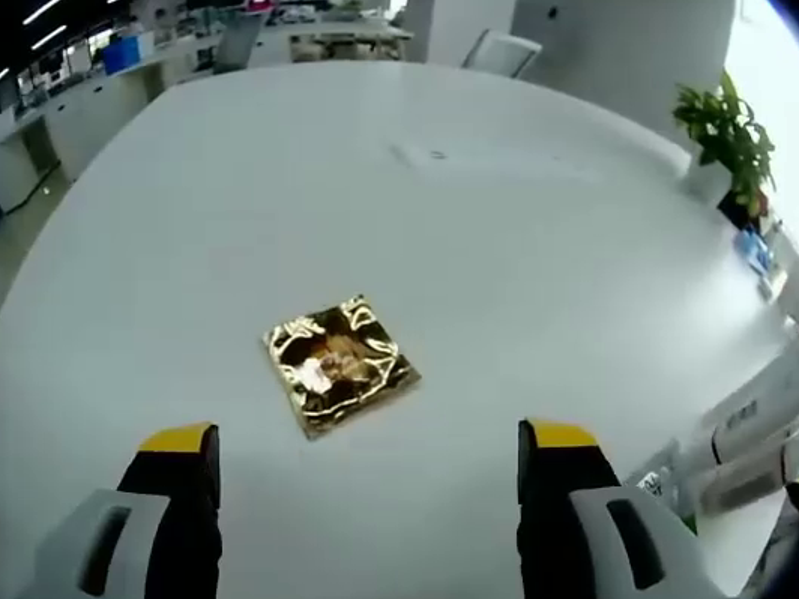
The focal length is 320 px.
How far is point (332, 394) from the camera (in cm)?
15.0
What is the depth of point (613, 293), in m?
0.200
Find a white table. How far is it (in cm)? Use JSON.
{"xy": [521, 267], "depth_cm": 21.1}
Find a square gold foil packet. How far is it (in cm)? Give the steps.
Pixel: (340, 367)
Endpoints: (285, 387), (384, 330)
Size in pixels = sqrt((384 - 285)^2 + (387 - 330)^2) = 114 px
Real size: about 6.1 cm
Distance = focal length * real size / size in pixels = 320 * 6.1 / 114 = 17.1 cm
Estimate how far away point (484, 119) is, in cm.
41.1
